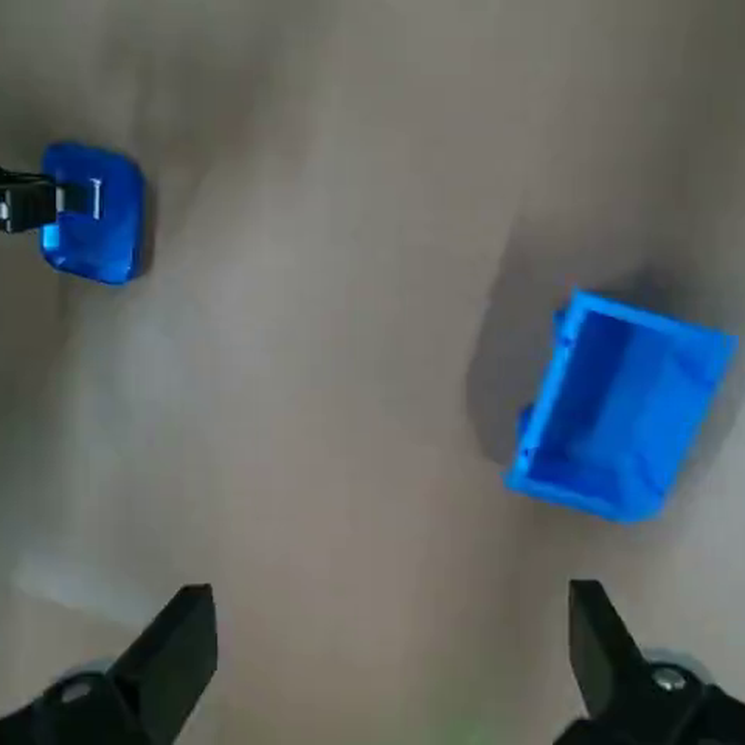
**Lining up with the small glossy blue plastic tray at pixel <634, 376> — what's the left/right and up/down move for the gripper? Answer in centimetres. Format: JSON Use signs: + is right and up.**
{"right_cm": 17.2, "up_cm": 1.5}

